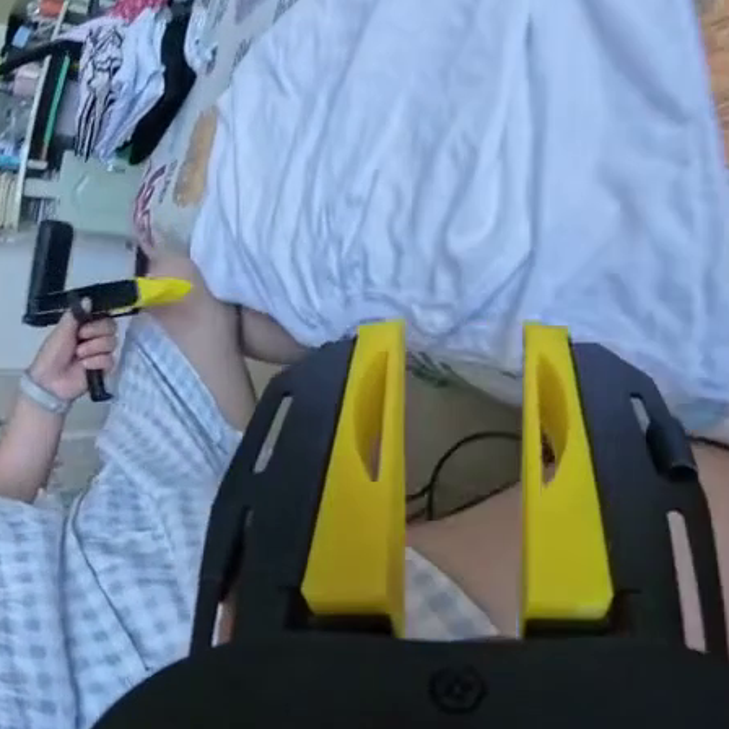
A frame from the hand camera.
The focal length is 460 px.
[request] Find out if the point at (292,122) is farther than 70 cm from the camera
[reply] no
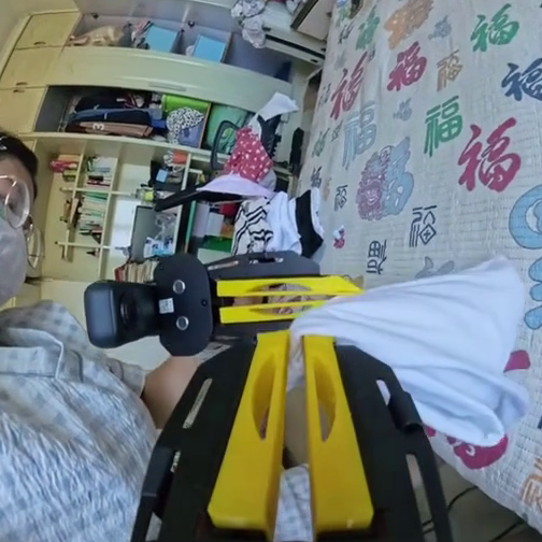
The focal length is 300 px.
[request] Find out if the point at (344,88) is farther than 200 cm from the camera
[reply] no
